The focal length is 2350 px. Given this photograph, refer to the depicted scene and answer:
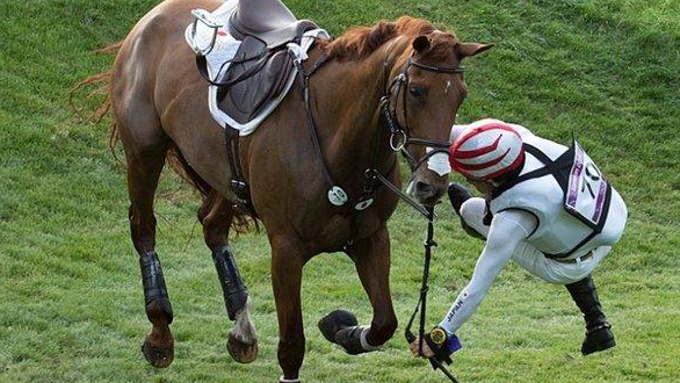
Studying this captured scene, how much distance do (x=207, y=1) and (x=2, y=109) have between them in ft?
26.1

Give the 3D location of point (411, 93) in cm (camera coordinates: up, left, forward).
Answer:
(40, -29, 967)

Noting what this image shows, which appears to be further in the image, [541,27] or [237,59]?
[541,27]

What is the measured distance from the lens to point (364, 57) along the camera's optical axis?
10766 millimetres

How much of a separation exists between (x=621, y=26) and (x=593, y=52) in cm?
126

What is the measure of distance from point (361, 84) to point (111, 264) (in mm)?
7285

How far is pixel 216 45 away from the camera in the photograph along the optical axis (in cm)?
1270

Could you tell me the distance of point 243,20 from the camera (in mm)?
12851

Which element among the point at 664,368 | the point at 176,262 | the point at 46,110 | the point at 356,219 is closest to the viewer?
the point at 356,219

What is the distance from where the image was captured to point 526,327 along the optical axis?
16173mm

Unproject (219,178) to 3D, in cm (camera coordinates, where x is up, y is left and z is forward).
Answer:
(7, 64, 1259)

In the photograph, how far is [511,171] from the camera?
10680 mm

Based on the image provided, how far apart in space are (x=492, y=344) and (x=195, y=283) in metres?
2.85

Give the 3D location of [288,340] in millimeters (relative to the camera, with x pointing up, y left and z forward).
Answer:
(-735, 254, 11578)

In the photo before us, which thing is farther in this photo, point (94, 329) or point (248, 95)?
point (94, 329)

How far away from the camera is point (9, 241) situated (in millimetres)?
17622

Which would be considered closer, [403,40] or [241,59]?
[403,40]

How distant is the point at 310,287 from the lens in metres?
17.8

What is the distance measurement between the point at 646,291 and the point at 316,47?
7632mm

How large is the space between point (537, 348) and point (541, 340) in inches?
15.6

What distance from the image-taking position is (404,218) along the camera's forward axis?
71.6ft

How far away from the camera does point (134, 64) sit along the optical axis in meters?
14.3

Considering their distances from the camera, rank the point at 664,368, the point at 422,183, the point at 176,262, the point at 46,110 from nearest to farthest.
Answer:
the point at 422,183
the point at 664,368
the point at 176,262
the point at 46,110
